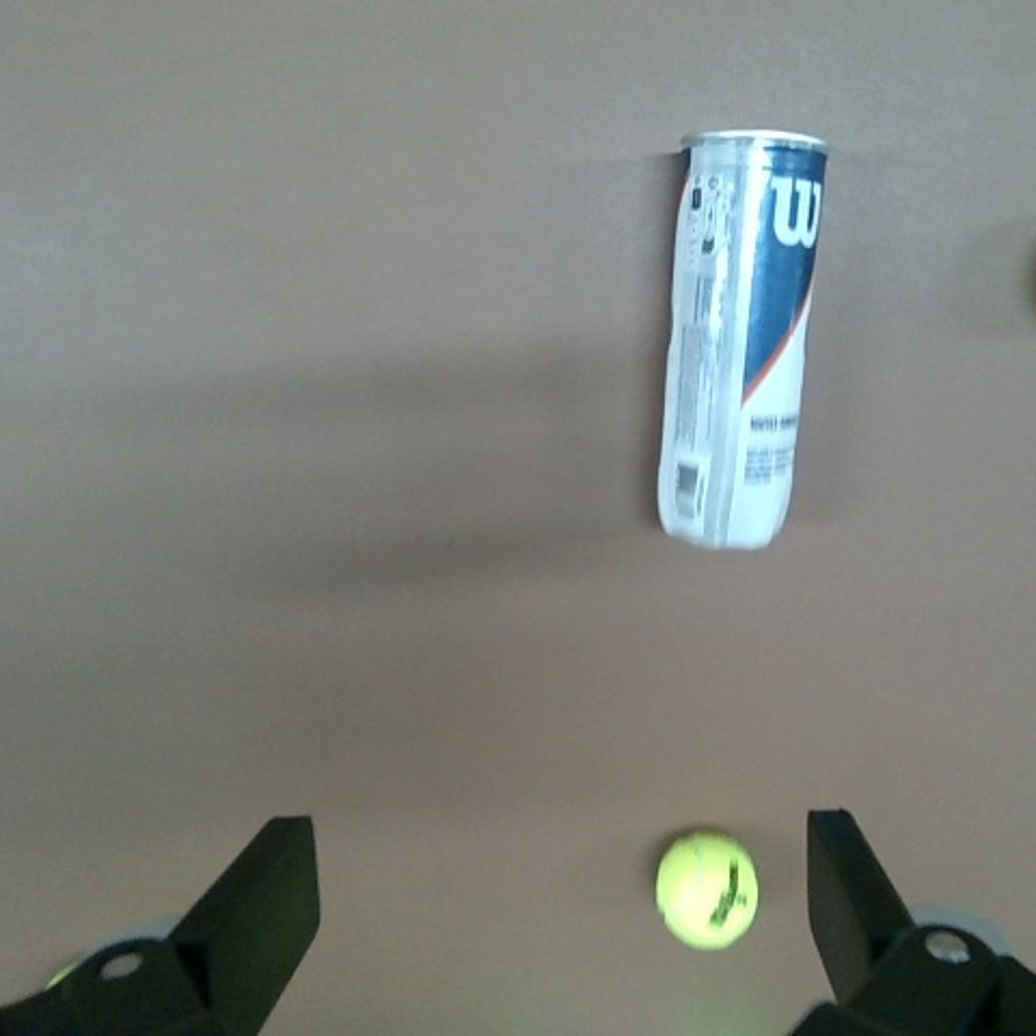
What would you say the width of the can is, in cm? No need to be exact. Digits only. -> 7
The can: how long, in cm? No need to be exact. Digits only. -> 20
